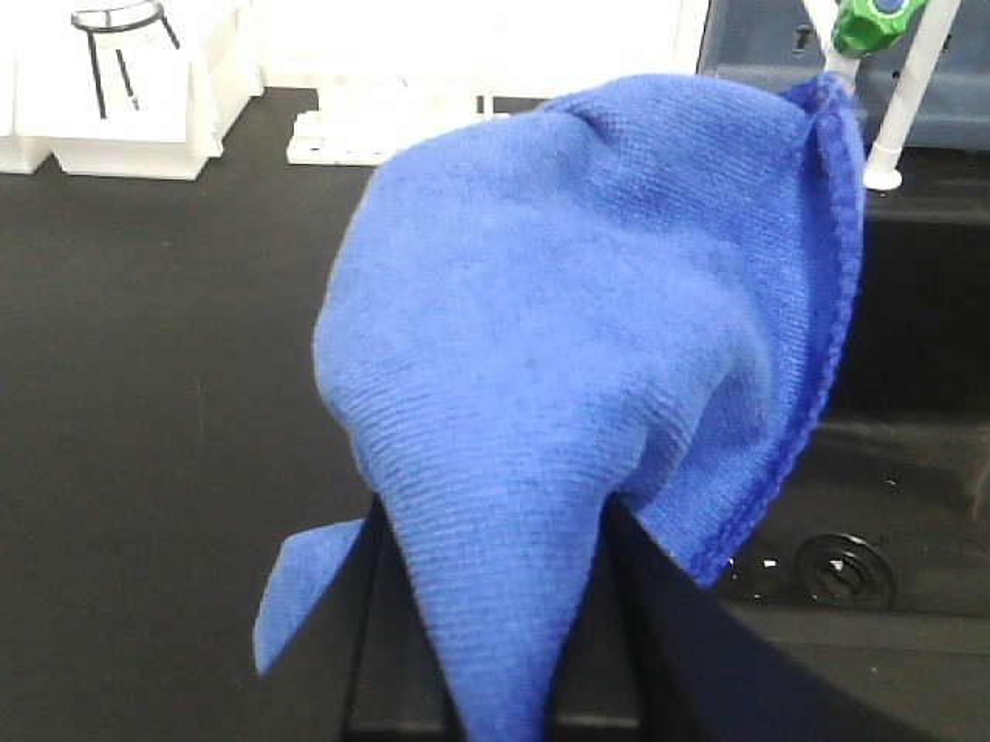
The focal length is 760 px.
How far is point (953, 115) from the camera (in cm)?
72.2
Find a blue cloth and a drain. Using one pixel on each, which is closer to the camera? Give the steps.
Blue cloth: at (588, 325), depth ~ 11.1 cm
Drain: at (845, 569), depth ~ 73.2 cm
Compare the depths: 11.1 < 73.2
Closer to the camera: blue cloth
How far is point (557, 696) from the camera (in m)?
0.081
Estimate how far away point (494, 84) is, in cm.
84.9
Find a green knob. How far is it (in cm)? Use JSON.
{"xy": [876, 23], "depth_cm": 44.3}
